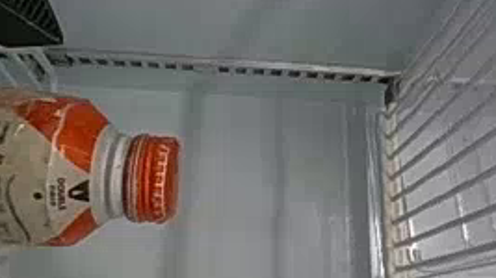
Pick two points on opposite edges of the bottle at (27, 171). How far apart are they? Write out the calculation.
Physical span ≈ 6.0 cm
Edge pixels: (24, 243), (31, 91)
Span in the image = √((31 - 24)² + (243 - 91)²) = 152 px
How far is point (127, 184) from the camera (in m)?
0.157
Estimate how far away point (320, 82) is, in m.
0.325
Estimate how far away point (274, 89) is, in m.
0.339
